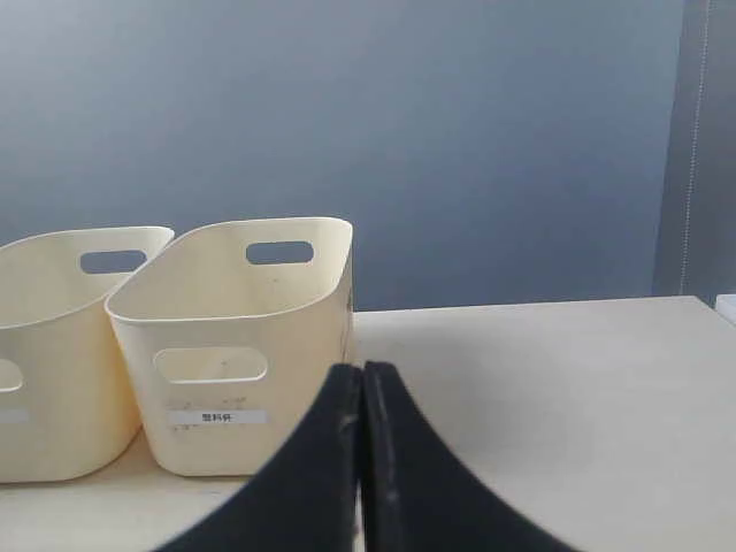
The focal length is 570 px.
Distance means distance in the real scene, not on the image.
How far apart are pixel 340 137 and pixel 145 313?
536 mm

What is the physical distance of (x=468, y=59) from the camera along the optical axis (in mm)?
898

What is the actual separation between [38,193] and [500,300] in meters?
0.822

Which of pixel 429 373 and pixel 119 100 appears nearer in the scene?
pixel 429 373

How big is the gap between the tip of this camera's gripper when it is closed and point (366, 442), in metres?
0.025

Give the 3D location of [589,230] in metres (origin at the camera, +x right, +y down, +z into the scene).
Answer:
(0.386, -0.037, 0.987)

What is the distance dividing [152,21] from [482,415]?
0.761 meters

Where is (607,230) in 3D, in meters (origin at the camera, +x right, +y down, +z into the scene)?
(0.418, -0.037, 0.988)

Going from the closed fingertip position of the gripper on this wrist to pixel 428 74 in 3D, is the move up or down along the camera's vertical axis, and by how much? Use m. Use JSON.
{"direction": "up", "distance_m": 0.315}

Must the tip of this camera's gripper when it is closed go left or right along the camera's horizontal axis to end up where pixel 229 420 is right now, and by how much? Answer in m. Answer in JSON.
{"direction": "left", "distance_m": 0.100}

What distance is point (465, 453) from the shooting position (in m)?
0.449

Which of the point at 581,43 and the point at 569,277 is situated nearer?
the point at 581,43

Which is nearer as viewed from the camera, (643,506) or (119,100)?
(643,506)

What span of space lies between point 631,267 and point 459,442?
2.248ft

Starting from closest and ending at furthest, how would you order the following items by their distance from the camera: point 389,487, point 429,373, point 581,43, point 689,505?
point 389,487, point 689,505, point 429,373, point 581,43

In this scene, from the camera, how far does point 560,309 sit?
67.6cm

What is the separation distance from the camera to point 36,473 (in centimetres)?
44.5

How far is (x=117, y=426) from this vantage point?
1.531 feet

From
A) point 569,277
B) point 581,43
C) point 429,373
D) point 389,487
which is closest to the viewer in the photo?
point 389,487

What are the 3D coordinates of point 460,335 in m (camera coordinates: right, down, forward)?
(0.105, 0.094, 0.635)

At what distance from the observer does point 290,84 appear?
0.908 metres

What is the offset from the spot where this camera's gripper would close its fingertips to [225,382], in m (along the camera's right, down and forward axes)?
(-0.099, 0.061, 0.283)

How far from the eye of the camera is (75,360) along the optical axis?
421mm

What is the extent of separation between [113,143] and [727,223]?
976mm

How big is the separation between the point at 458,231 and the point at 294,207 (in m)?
0.286

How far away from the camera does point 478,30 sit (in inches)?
34.86

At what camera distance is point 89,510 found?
0.421m
